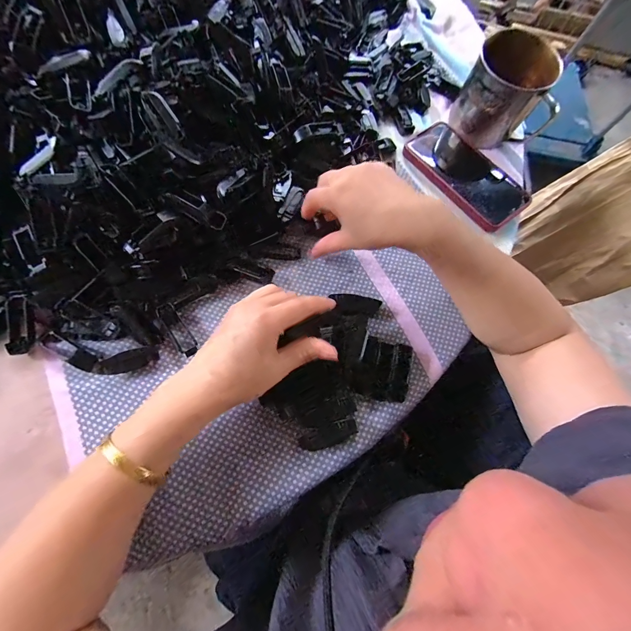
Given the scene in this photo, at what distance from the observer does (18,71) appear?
27.8cm

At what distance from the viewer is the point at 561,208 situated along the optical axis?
0.85 meters

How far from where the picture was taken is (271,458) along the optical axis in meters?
0.28

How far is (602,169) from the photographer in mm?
764

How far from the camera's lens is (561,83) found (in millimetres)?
1601

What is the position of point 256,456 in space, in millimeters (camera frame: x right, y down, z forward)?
(-51, 123, 279)

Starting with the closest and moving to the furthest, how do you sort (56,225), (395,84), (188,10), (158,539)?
(158,539) < (56,225) < (188,10) < (395,84)

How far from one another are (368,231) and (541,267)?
3.215 ft

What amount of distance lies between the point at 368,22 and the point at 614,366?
1.60m

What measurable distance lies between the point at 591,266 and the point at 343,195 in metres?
0.88

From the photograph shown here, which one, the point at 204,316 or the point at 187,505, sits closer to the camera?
the point at 187,505

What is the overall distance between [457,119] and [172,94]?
36.1 cm

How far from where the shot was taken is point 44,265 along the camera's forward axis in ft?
0.91

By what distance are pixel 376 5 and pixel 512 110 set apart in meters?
0.29

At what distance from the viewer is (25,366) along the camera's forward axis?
0.29 m

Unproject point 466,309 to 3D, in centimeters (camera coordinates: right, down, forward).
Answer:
(15.0, -0.6, 31.9)

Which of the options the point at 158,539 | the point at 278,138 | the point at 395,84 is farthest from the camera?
the point at 395,84

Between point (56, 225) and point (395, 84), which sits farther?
point (395, 84)

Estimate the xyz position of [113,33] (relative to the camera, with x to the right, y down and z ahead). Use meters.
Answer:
(-0.216, -0.300, 0.340)

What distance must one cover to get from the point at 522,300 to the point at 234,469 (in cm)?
30.2

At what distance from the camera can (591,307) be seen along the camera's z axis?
1.35m

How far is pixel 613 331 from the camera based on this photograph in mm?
1337
